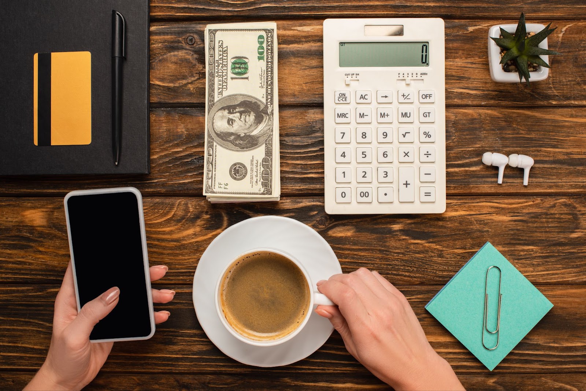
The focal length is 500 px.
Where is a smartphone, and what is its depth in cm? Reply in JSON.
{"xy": [111, 259], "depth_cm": 43.4}
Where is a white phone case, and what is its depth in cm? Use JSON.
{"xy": [144, 252], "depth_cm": 43.6}
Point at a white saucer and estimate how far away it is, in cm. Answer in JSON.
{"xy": [256, 239], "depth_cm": 45.6}
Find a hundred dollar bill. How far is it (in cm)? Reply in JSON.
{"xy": [242, 113], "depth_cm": 46.7}
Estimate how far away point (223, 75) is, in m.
0.468
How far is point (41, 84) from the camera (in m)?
0.468
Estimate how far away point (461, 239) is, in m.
0.483
